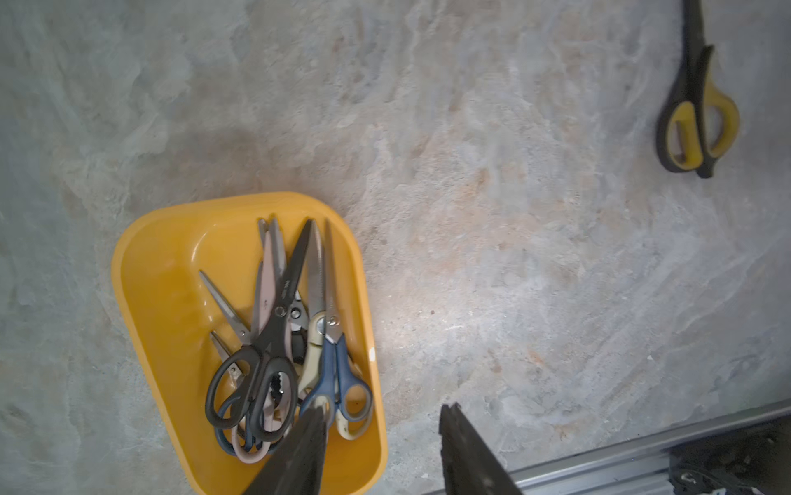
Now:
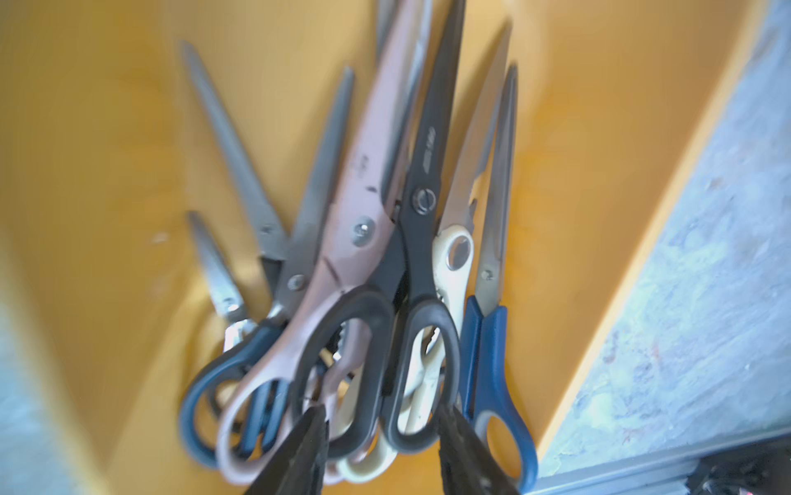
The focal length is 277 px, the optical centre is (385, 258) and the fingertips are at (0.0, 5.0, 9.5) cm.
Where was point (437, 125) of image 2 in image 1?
[290, 278]
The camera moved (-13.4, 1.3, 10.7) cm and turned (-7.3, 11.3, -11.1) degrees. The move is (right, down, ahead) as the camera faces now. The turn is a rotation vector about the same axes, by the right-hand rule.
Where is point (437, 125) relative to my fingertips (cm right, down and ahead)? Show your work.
In image 1: (290, 278)
Lens distortion: small
Without the rotation = (290, 278) rotated by (7.3, -11.3, 11.1) degrees = (225, 217)
Disparity in x = 225 − 437 = -212 px
Pixels from centre = 225 − 385 = -160 px
Depth = (focal length × move right − pixels from centre × move ahead) / disparity = (277 × (-13.4) − (-160) × 10.7) / (-212) = (-3711.8 − (-1712)) / (-212) = -1999.8 / (-212) = 9.4 cm
Right of the camera ≈ 1.8 cm
Down from the camera ≈ -4.2 cm
From the fingertips = (right, down, depth) − fingertips = (1.8, -4.2, 9.4) − (0.0, 5.0, 9.5) = (1.8, -9.2, -0.1) cm
Between the fingers? no
